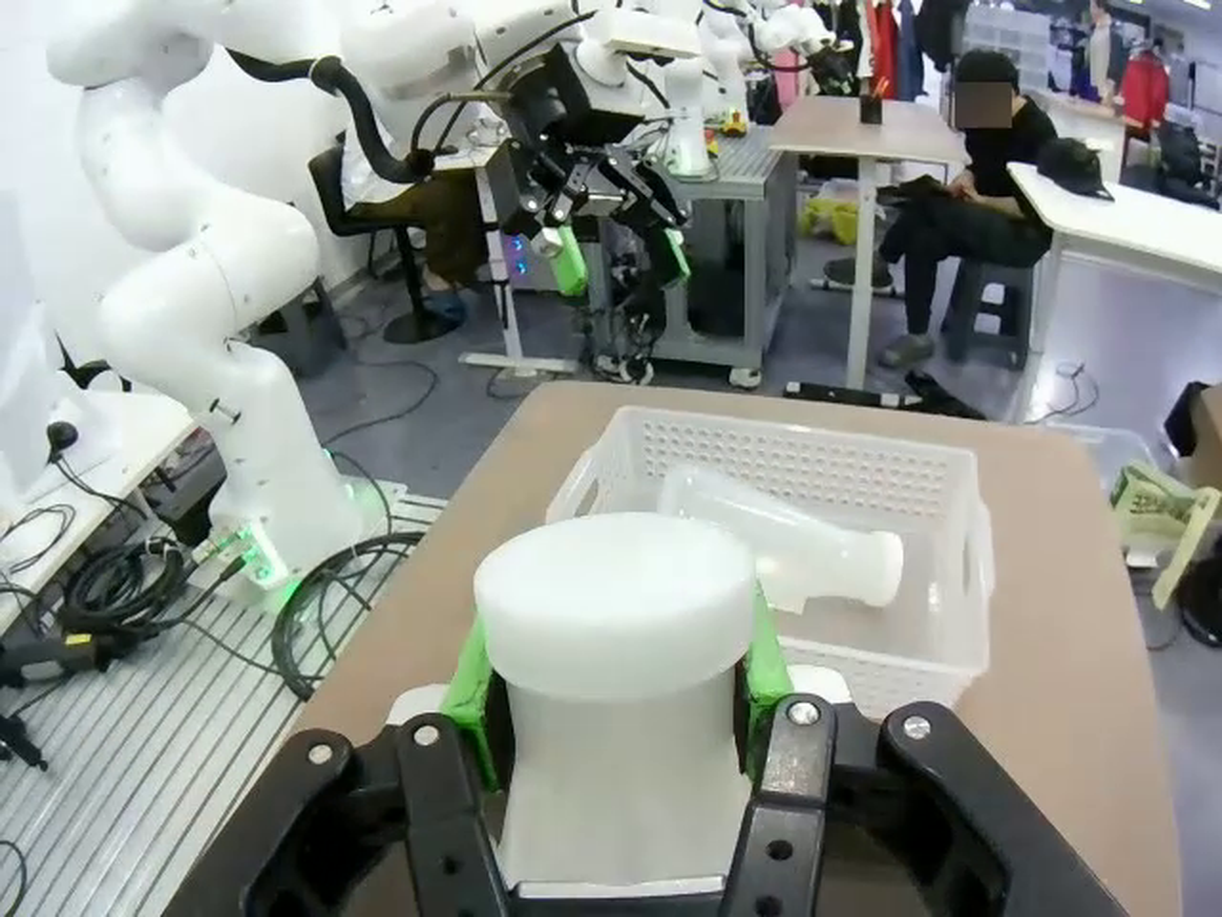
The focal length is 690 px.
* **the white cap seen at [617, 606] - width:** 46 mm
